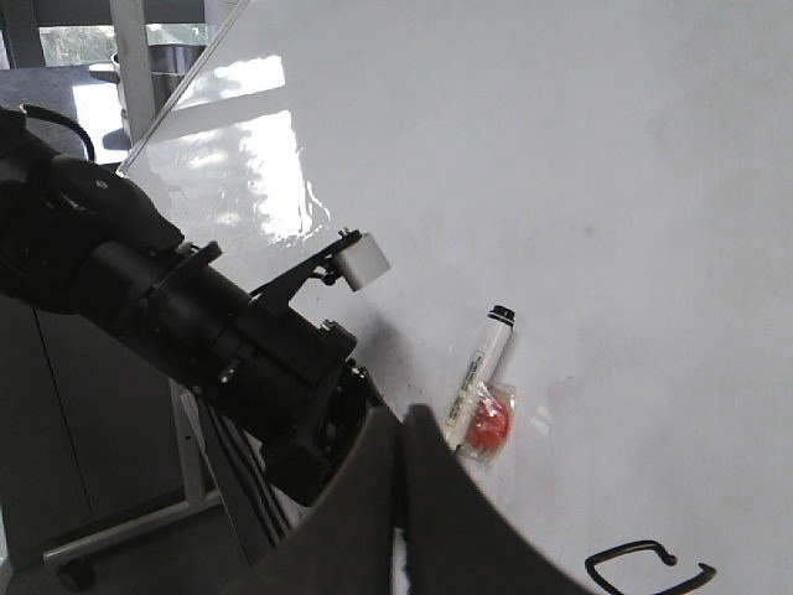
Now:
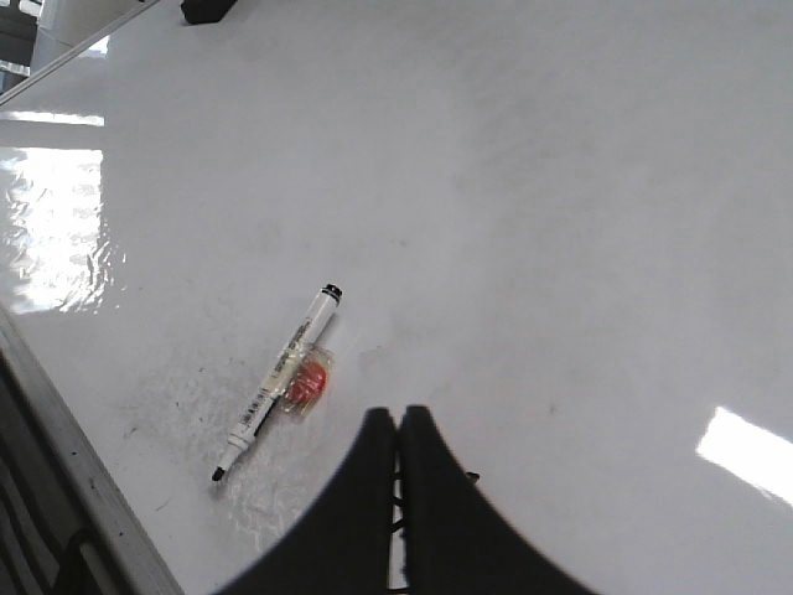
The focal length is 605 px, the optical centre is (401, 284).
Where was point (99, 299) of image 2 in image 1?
hidden
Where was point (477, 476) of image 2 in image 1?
[714, 572]
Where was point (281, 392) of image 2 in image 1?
[461, 441]
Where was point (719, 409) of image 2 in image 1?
out of view
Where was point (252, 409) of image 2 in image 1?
hidden
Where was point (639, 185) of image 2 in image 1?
out of view
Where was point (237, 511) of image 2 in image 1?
hidden
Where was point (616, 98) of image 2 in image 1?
out of view
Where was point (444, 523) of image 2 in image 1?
on the gripper
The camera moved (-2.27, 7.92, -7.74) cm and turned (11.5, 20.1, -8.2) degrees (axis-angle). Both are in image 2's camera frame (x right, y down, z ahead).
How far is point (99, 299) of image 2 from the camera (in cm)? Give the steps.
In image 1: hidden, so can't triangulate
Estimated depth ~ 50.4 cm
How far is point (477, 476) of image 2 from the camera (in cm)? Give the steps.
In image 1: (714, 572)
Lens distortion: small
Without the rotation = (714, 572) rotated by (-11.5, -20.1, 8.2) degrees = (448, 728)
Parallax in y = 728 - 476 = 252 px
Pixels from centre = 728 - 284 = 444 px
Depth = (focal length * move down - pixels from centre * move ahead) / parallax = (605 * 7.92 - 444 * (-7.74)) / 252 = (4791.6 - (-3436.56)) / 252 = 8228.16 / 252 = 32.7 cm
